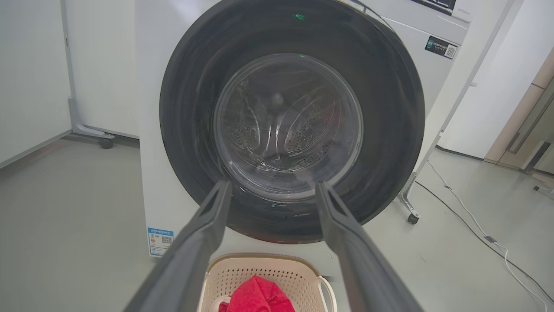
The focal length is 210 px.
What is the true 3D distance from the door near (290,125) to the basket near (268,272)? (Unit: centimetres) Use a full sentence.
A string stretched from the door near (290,125) to the basket near (268,272) would measure 37 centimetres.

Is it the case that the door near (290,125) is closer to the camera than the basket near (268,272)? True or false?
True

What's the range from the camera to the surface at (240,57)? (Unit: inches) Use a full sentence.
The surface at (240,57) lies at roughly 14 inches from the camera.

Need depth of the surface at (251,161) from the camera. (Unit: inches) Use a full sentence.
The surface at (251,161) sits 19 inches from the camera.

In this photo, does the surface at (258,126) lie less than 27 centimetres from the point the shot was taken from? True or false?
False

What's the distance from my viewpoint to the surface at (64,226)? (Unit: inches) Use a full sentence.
In camera coordinates, the surface at (64,226) has a depth of 23 inches.

